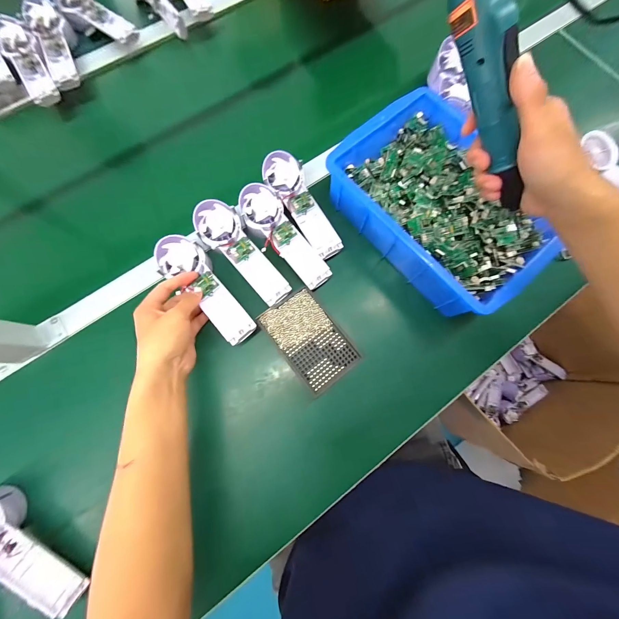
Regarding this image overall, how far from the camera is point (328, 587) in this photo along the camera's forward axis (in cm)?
27.2

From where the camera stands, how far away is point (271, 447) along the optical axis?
41.5cm

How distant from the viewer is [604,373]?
772 mm

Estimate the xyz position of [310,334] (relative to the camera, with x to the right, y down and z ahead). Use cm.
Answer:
(0.1, 3.6, 37.2)

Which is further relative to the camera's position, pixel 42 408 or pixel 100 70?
pixel 100 70

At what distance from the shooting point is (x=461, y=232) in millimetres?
367

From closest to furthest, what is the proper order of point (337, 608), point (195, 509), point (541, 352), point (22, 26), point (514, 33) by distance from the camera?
1. point (514, 33)
2. point (337, 608)
3. point (195, 509)
4. point (22, 26)
5. point (541, 352)

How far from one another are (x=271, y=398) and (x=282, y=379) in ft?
0.12

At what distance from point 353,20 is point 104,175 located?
654 millimetres

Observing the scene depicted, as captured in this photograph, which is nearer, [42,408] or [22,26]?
[42,408]

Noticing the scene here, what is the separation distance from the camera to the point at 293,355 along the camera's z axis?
36.8cm

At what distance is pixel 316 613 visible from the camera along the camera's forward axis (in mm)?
245

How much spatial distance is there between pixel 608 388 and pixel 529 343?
0.727 feet

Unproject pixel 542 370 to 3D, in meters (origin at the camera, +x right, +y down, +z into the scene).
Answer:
(0.840, 0.220, 0.939)

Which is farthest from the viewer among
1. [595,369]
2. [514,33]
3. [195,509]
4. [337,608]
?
[595,369]

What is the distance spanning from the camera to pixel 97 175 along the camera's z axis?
56.5 centimetres

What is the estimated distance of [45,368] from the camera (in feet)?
1.23

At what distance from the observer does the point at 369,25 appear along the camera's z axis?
58.1 centimetres

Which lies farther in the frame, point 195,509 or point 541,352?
point 541,352

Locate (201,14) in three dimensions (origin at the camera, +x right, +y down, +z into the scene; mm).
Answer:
(-204, -556, 490)

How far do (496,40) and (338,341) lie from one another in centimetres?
32.5

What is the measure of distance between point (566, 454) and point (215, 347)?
1317 millimetres

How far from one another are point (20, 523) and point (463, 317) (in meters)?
0.63
